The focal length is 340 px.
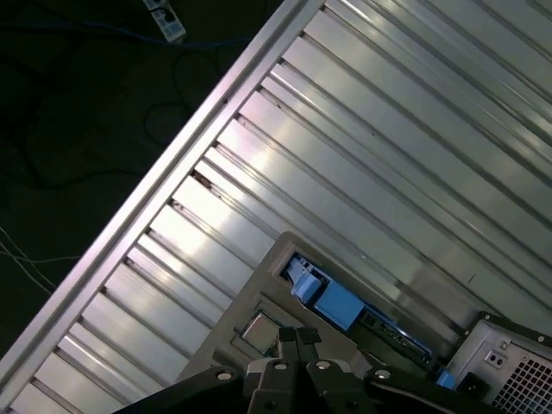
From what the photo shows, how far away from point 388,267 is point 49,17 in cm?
142.1

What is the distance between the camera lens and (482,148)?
1.282 ft

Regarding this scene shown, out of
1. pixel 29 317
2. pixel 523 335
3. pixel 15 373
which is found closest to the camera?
pixel 523 335

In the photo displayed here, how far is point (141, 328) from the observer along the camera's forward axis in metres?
0.369

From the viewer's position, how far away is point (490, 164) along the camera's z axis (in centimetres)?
39.0

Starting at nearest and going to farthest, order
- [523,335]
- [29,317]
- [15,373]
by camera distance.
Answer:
[523,335], [15,373], [29,317]

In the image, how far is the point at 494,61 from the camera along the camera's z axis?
396 millimetres

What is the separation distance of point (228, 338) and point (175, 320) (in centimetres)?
6.2

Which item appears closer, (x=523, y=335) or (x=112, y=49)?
(x=523, y=335)

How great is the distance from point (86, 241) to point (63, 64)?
0.622 meters

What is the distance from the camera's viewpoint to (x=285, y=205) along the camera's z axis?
0.380 metres

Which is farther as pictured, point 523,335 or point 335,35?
point 335,35

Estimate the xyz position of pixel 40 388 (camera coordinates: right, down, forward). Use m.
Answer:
(-0.253, 0.192, 0.365)

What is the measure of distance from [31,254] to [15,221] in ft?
0.424

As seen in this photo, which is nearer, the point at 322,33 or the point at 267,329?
the point at 267,329

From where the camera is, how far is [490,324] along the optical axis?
0.361 meters

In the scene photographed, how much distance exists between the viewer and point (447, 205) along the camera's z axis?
38.6cm

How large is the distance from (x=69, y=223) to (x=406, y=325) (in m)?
1.169

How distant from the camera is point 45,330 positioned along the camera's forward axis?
368mm

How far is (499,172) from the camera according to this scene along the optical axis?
390 mm

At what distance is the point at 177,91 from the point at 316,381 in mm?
1242

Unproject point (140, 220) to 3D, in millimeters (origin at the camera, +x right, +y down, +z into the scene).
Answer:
(-146, 10, 373)

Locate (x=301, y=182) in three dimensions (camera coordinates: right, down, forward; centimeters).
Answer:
(3.1, -3.2, 38.2)
